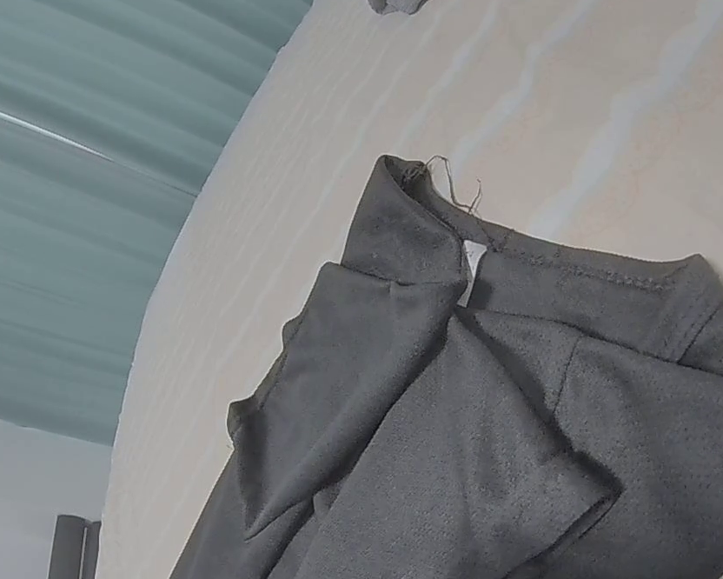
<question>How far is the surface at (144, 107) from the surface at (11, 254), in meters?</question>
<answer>0.846</answer>
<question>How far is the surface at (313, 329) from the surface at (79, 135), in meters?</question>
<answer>1.673</answer>
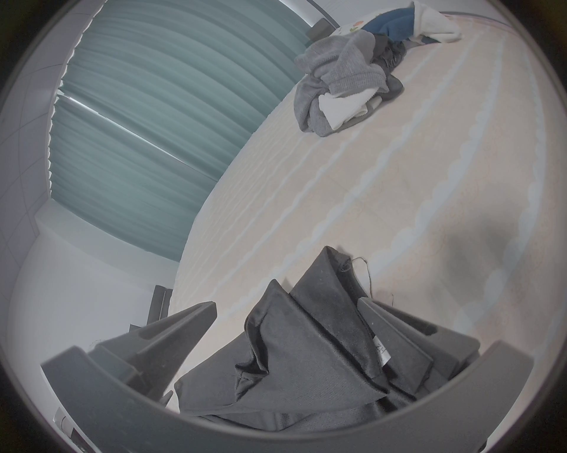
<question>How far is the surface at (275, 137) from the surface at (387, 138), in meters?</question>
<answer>0.430</answer>
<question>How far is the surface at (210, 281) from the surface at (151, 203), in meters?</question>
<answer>1.795</answer>
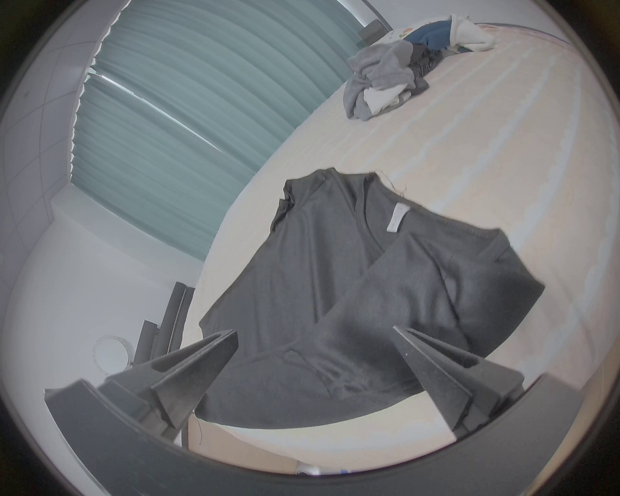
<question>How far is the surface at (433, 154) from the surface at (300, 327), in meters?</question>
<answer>0.276</answer>
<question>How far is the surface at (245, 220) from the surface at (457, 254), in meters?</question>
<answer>0.726</answer>
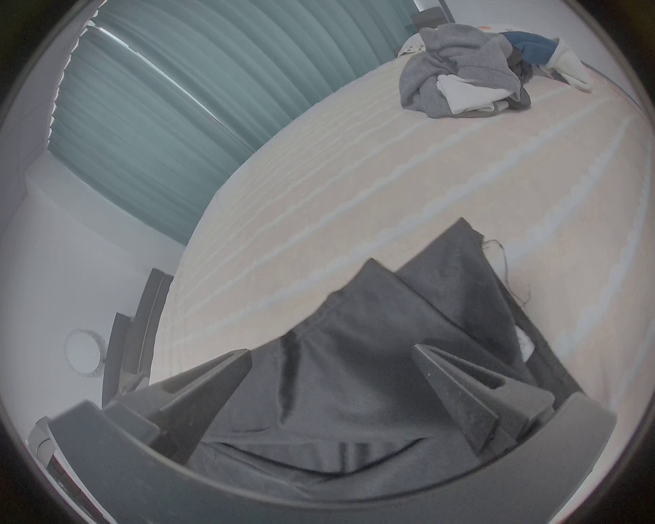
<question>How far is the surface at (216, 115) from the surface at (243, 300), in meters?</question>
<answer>1.520</answer>
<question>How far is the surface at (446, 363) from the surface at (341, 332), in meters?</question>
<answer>0.092</answer>
